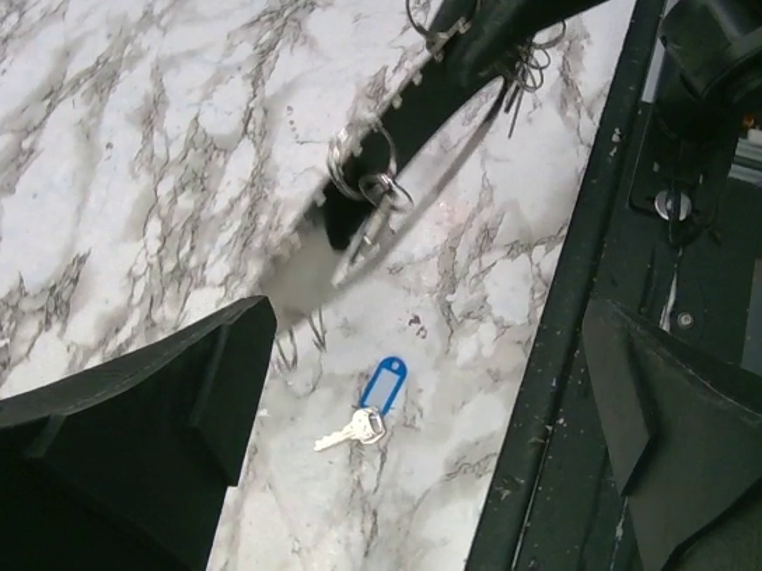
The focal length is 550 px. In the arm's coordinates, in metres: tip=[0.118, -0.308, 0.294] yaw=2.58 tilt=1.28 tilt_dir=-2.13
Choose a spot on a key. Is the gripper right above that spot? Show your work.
Key: pixel (367, 426)
Spot straight below the gripper: (449, 416)
Offset right in the image ~ -0.060 m
Offset up in the image ~ -0.007 m
Image right, in the arm's axes = (cos(yaw), sin(yaw)) = (cos(2.58), sin(2.58)) = (-0.846, 0.533)
Image up, in the arm's axes = (-sin(yaw), cos(yaw)) = (-0.533, -0.846)
Move = offset right * image right + offset up * image up = -0.060 * (-0.846, 0.533) + (-0.007) * (-0.533, -0.846) = (0.054, -0.026) m
Target = tip + move = (0.118, -0.308) + (0.054, -0.026) = (0.172, -0.334) m
Distance to move = sqrt(0.054**2 + (-0.026)**2) = 0.060 m
Lined up (within 0.02 m)? 0.060 >= 0.02, so no
